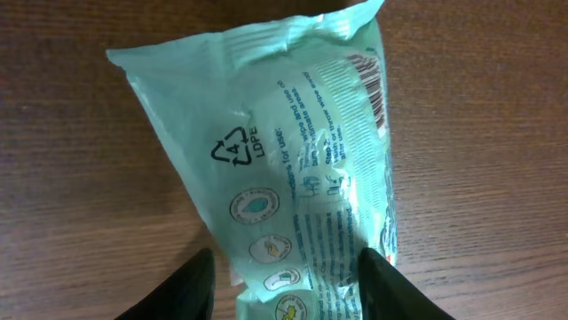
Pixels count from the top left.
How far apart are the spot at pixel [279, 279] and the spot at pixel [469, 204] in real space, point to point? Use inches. approx. 4.5 in
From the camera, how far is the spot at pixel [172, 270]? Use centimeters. approx. 11.9 cm
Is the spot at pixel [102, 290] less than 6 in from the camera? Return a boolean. true
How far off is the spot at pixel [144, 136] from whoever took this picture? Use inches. approx. 4.0 in
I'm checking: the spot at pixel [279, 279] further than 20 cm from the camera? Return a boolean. false
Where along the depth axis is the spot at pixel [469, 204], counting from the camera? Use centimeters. approx. 15.0 cm
